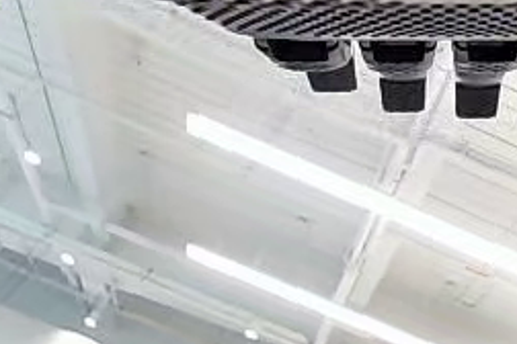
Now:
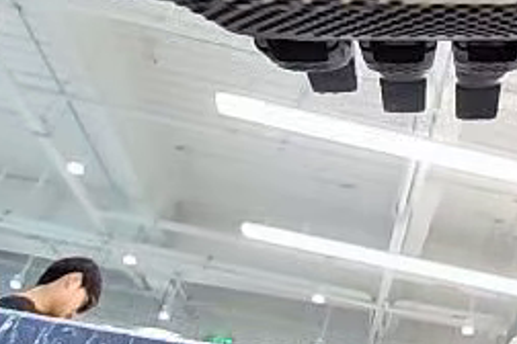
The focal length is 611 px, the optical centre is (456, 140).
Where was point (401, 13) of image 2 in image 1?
on the gripper
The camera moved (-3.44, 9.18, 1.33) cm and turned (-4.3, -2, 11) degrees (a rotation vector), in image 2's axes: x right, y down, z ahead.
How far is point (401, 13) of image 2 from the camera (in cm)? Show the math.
In image 1: it moves with the camera, so can't triangulate
Depth ~ 7.2 cm
